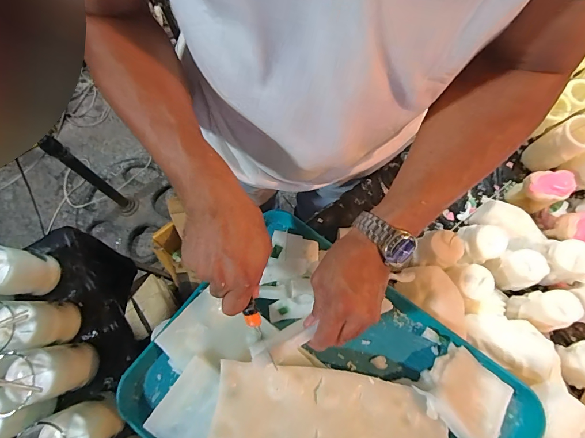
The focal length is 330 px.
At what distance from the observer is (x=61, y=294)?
52.3 cm

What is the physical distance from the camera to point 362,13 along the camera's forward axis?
8.53 inches

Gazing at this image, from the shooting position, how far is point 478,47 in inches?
10.22

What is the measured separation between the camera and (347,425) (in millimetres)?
394

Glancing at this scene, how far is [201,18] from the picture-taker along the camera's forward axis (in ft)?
0.977

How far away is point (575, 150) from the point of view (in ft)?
2.025

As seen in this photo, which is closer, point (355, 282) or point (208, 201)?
point (208, 201)

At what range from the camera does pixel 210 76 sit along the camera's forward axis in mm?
343

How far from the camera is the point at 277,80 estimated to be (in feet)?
0.949

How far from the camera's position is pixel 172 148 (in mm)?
317

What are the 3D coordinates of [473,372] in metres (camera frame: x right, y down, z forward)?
(0.232, 0.200, 0.453)

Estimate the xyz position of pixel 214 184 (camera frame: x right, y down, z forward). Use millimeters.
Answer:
(-78, -34, 315)

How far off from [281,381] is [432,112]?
359 millimetres

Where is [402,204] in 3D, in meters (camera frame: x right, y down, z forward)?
(0.116, -0.016, 0.363)

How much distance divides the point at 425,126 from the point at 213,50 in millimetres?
242

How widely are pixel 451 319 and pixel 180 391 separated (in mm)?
383

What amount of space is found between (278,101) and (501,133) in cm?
22.0

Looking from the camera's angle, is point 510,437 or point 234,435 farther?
point 510,437

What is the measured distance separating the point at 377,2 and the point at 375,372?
17.09 inches

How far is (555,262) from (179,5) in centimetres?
63.2

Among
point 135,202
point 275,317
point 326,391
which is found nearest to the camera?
point 326,391

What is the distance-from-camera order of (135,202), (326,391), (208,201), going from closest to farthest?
(208,201) → (326,391) → (135,202)

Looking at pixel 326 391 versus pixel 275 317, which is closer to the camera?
pixel 326 391
